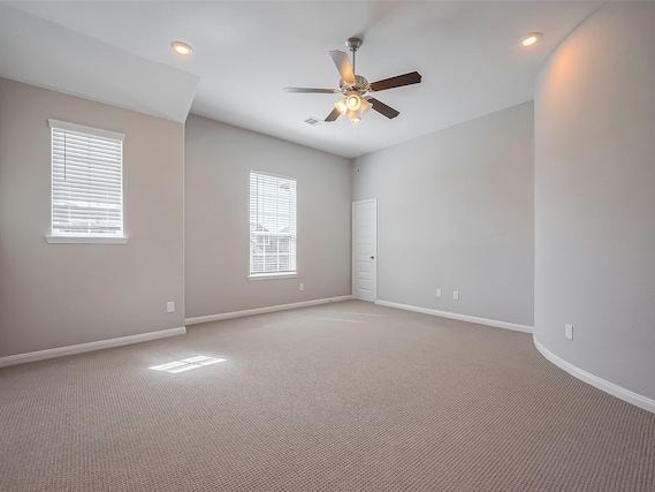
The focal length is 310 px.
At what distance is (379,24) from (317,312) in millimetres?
4114

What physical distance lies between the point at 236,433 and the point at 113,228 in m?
2.92

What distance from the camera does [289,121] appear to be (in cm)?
481

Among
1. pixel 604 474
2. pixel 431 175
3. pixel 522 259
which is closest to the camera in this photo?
pixel 604 474

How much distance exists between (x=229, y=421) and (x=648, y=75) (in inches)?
146

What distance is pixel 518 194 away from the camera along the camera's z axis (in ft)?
13.6

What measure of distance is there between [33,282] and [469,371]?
4.30m

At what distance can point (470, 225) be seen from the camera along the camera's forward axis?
15.4ft

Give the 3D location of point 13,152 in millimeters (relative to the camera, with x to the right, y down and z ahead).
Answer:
(-3012, -898, 3146)

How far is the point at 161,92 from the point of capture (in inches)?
144

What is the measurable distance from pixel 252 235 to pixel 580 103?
457 cm

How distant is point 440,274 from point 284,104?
3.54 metres

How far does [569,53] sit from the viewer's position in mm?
2707

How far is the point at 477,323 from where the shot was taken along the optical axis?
14.9ft

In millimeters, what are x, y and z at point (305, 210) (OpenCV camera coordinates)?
(-405, -691, 6014)

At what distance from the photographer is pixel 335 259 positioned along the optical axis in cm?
647

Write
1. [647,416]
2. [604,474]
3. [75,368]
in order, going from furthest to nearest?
[75,368], [647,416], [604,474]

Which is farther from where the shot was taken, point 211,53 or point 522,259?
point 522,259

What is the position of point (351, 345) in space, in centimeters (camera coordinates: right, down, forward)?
(29, 115, 358)

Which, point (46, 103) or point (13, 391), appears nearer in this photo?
point (13, 391)

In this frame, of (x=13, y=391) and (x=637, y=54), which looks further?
(x=13, y=391)

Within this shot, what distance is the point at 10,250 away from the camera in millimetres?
3133

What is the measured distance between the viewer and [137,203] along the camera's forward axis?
381 centimetres
